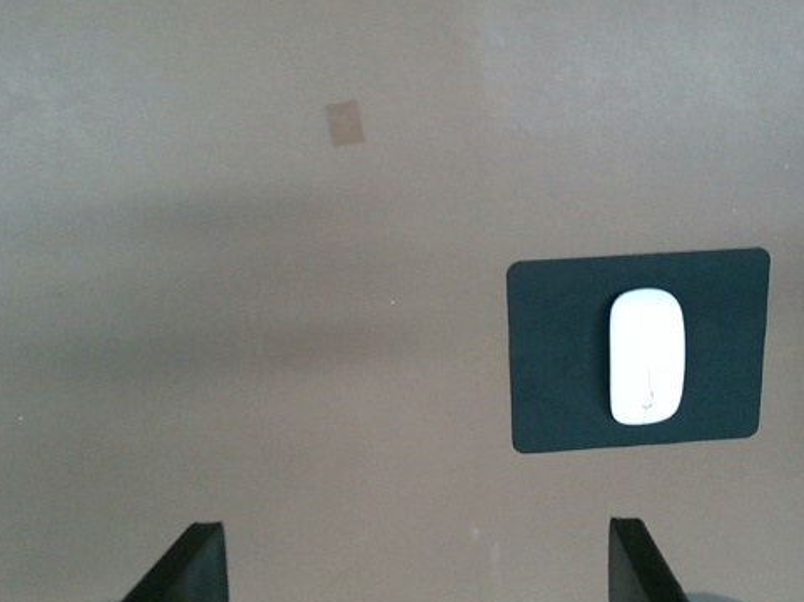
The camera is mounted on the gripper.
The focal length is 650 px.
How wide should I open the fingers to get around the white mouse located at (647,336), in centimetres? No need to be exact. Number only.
6
